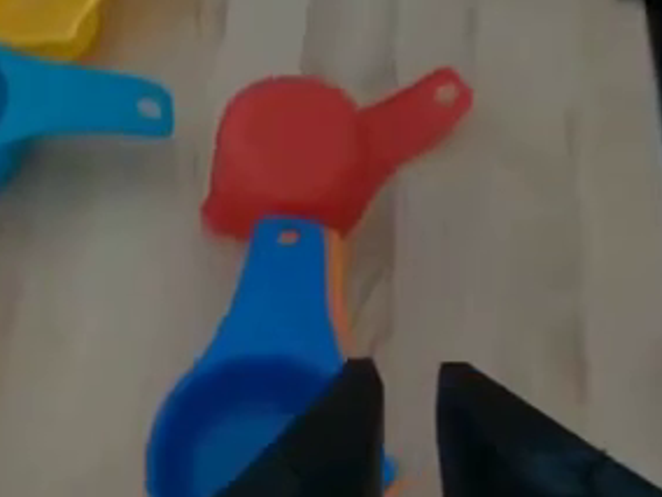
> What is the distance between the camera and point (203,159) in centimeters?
36.1
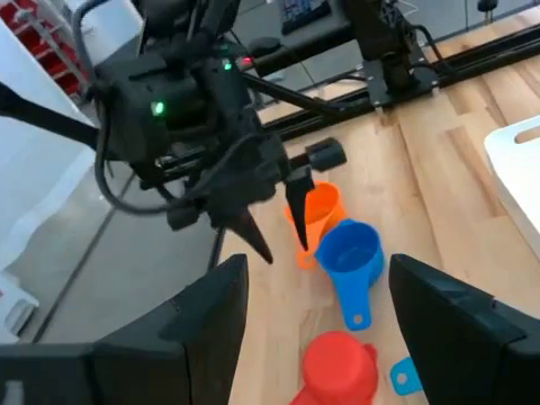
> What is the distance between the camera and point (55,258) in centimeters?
255.4
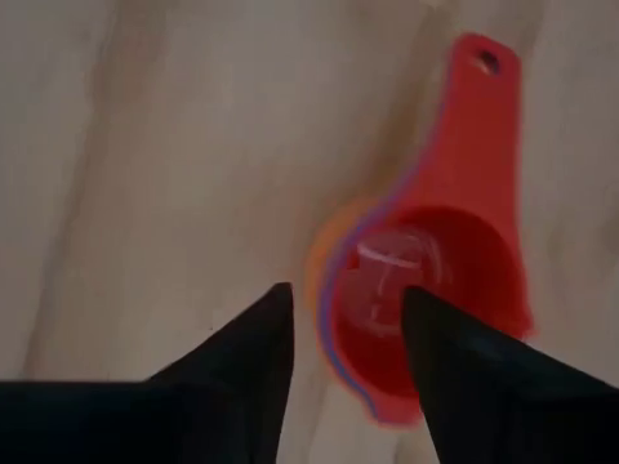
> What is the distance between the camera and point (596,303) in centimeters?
22.0
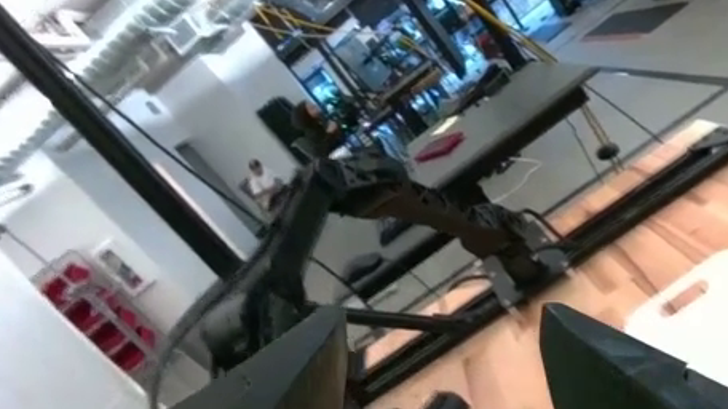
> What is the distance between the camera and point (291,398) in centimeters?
6.7
